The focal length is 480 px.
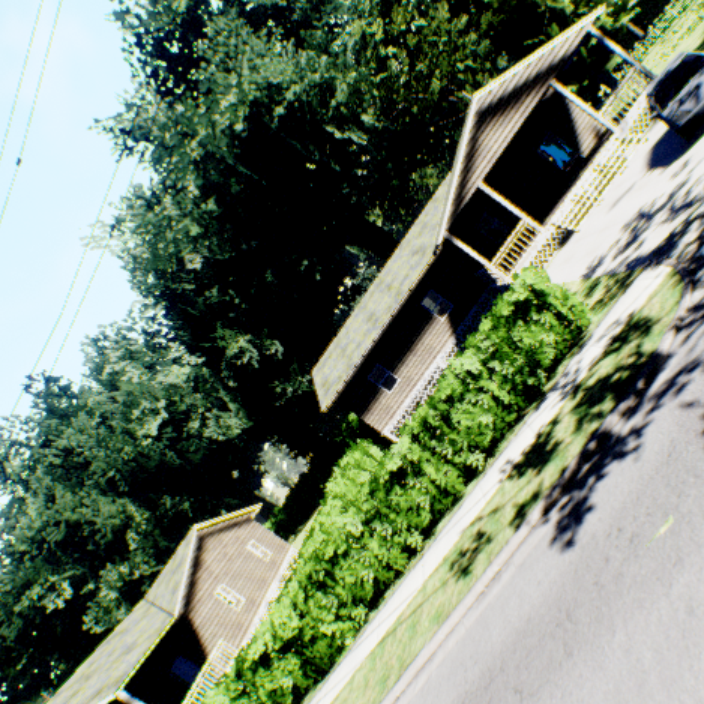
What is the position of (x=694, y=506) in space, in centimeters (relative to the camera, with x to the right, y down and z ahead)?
(370, 167, 480)

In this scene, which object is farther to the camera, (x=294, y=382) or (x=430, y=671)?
(x=294, y=382)

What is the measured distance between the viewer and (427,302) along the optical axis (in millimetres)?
64974

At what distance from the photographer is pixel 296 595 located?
12138mm

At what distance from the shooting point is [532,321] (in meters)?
11.0

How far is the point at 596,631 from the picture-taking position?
4.95m

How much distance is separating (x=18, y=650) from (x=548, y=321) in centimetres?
8233

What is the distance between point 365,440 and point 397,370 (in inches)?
175

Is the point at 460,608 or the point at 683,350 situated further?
the point at 460,608

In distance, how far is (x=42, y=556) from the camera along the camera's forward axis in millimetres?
63810

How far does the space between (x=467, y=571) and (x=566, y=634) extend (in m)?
3.26

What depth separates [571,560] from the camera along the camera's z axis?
6.14 meters

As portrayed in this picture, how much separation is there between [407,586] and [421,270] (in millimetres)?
17010

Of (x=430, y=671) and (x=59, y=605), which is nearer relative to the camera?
(x=430, y=671)

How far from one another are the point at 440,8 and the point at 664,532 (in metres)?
39.6

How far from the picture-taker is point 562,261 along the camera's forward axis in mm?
18279

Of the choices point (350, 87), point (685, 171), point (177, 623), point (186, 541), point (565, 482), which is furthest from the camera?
point (350, 87)

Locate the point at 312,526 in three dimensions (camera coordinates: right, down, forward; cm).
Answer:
(-133, 630, 1729)

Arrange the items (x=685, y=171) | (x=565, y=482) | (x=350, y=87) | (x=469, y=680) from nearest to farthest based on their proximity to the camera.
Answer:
1. (x=469, y=680)
2. (x=565, y=482)
3. (x=685, y=171)
4. (x=350, y=87)

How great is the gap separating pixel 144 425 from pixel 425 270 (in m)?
47.2

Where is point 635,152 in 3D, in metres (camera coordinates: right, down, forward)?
(11.13, -7.79, 18.11)

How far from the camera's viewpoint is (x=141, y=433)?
56.4m

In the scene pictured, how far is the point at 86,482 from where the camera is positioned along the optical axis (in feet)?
194
